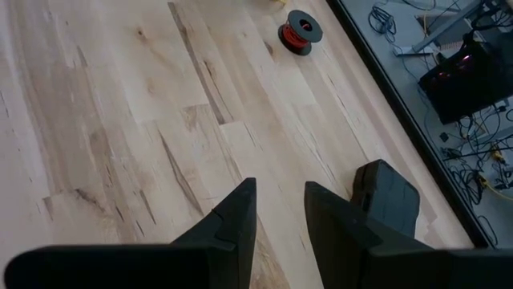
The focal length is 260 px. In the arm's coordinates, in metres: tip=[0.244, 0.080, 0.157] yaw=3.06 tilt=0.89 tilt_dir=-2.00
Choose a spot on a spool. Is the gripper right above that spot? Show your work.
Spool: at (300, 33)
Where the gripper would land: (200, 238)
Gap right in the image ≈ 0.120 m
Gap up in the image ≈ 0.307 m
Image right, in the arm's axes = (cos(yaw), sin(yaw)) = (cos(3.06), sin(3.06)) = (-0.997, 0.082)
Image up, in the arm's axes = (-sin(yaw), cos(yaw)) = (-0.082, -0.997)
Move = gap right · image right + gap up · image up = 0.120 · (-0.997, 0.082) + 0.307 · (-0.082, -0.997) = (-0.145, -0.296) m
New position = tip + move = (0.244, 0.080) + (-0.145, -0.296) = (0.099, -0.216) m
Distance to move = √((-0.145)² + (-0.296)²) = 0.330 m
Lined up (within 0.02 m)? 0.330 ≥ 0.02, so no
